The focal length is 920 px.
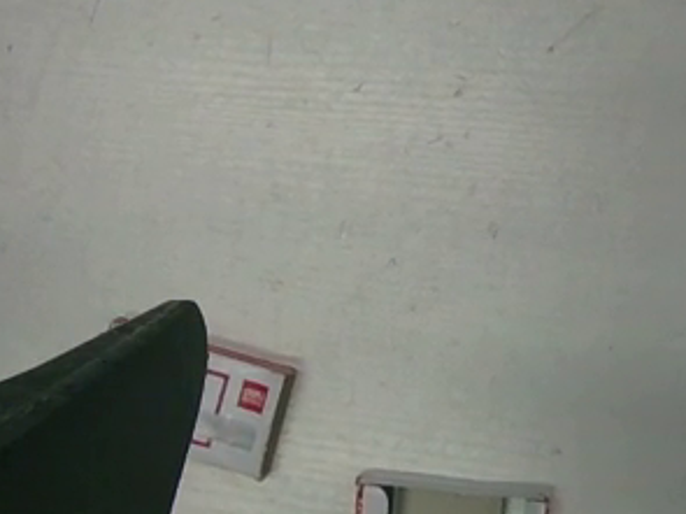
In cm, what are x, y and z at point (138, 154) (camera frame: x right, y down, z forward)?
(-7.4, -3.8, 35.2)

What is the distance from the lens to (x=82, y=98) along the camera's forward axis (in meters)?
0.355

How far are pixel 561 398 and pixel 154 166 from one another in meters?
0.171

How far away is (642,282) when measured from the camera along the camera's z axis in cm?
31.3

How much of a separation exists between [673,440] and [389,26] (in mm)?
179

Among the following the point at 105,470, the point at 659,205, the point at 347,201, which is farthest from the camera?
the point at 347,201

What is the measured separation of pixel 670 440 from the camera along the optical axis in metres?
0.313

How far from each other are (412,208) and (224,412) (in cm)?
9.8

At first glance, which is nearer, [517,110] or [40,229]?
[517,110]

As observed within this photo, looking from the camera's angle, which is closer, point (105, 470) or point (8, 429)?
point (8, 429)

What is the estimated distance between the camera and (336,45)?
334mm

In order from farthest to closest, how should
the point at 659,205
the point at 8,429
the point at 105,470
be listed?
the point at 659,205, the point at 105,470, the point at 8,429

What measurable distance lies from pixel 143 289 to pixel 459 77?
139 millimetres

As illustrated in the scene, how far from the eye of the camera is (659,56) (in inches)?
12.14

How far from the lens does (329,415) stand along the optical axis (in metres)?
0.339

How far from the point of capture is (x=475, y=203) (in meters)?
0.325

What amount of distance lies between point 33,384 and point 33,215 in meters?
0.263

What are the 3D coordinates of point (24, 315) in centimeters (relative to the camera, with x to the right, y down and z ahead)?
(-11.6, 2.1, 36.3)

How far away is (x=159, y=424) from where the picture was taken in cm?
13.6

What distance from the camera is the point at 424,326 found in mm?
331

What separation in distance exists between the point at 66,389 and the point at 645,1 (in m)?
0.264

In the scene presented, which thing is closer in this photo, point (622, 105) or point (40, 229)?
point (622, 105)

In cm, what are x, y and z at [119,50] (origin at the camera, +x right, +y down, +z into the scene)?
(-8.1, -7.7, 35.2)
